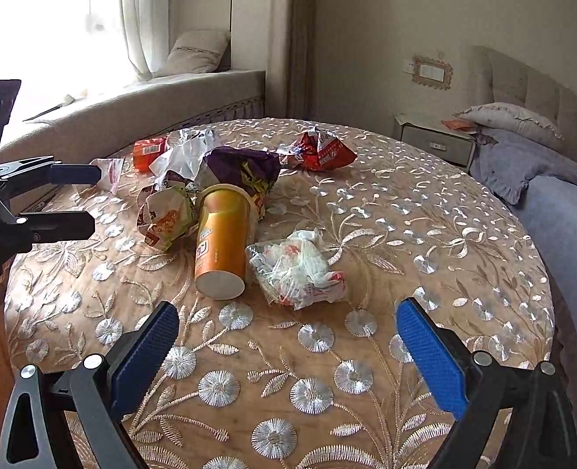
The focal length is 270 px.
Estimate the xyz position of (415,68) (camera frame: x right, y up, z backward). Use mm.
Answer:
(821, 1059, -1360)

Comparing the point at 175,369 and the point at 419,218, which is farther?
the point at 419,218

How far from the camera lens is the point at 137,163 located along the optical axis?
0.365 metres

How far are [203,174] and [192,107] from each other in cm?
62.0

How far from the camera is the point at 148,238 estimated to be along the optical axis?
20.9 centimetres

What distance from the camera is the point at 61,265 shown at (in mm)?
204

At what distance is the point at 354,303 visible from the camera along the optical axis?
0.195 metres

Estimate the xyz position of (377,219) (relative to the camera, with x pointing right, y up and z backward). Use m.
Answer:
(0.100, 0.017, -0.292)

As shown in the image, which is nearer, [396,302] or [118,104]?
[396,302]

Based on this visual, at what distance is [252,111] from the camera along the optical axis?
113.7 cm

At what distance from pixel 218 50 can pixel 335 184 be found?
1362mm

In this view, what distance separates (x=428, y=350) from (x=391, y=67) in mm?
1830

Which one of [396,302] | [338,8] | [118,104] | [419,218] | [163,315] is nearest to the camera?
[163,315]

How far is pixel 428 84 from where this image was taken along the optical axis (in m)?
1.392

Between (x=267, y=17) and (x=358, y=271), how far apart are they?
144.2 centimetres

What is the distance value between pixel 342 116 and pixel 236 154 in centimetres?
163.4

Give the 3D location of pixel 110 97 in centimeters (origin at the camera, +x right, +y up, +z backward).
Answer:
(-41.6, 31.8, -47.1)

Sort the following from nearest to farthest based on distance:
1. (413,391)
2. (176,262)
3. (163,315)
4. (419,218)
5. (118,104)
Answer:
(163,315) < (413,391) < (176,262) < (419,218) < (118,104)

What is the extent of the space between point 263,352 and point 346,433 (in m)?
0.073

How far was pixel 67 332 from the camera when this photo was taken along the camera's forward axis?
0.478ft

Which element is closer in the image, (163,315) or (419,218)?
(163,315)

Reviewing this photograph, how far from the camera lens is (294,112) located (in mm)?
1320

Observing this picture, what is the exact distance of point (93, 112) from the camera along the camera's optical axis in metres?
0.410
